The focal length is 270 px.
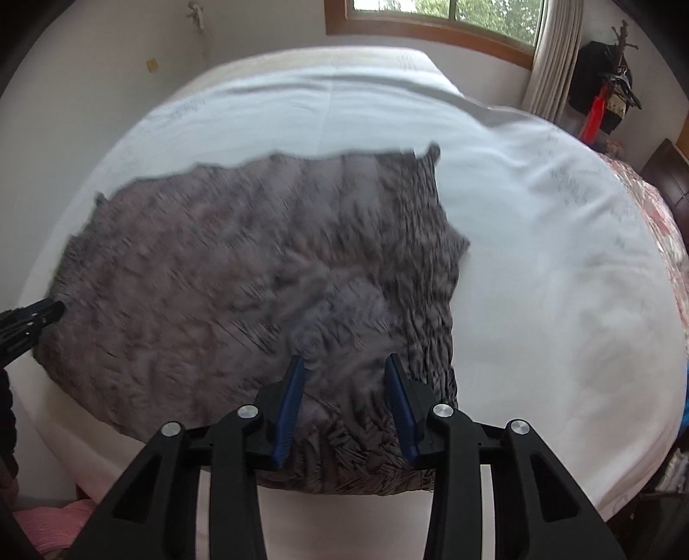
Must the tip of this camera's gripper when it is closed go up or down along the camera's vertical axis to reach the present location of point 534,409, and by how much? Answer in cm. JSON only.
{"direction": "down", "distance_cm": 6.1}

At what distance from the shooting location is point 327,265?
170mm

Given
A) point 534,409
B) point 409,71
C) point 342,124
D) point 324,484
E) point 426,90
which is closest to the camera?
point 324,484

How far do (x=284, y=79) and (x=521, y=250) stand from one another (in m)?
0.66

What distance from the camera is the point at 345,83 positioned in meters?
0.45

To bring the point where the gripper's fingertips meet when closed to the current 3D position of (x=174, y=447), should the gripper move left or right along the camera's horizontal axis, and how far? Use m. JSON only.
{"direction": "left", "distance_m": 0.050}

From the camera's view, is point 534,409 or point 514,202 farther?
point 514,202

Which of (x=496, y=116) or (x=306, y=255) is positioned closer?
(x=306, y=255)

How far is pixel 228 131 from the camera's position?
374 mm

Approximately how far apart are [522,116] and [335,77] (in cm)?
43.2

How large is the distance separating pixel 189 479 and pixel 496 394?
0.20m

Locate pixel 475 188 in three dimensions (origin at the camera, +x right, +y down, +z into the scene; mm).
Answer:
(157, -124, 273)

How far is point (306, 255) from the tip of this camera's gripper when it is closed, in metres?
0.08

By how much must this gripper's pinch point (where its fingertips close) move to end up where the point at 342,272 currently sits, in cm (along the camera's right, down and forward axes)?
(-0.2, -4.9, 3.8)

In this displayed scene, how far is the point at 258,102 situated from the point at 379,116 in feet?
0.89

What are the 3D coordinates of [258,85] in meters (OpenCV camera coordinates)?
(-0.216, -0.522, 0.495)

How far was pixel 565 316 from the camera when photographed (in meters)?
0.20

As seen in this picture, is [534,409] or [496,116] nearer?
[534,409]

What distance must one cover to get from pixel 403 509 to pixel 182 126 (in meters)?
0.72

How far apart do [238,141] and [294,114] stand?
0.11 metres

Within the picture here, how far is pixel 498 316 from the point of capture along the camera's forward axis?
20.1 centimetres

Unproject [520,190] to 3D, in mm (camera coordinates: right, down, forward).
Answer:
(233, -134, 275)

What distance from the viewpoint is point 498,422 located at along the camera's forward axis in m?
0.16

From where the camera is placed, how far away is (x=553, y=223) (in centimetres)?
24.6

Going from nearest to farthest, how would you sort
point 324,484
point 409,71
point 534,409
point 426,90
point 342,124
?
1. point 324,484
2. point 534,409
3. point 342,124
4. point 426,90
5. point 409,71

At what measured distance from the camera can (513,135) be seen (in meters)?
0.34

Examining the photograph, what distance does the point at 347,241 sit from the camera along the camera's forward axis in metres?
0.18
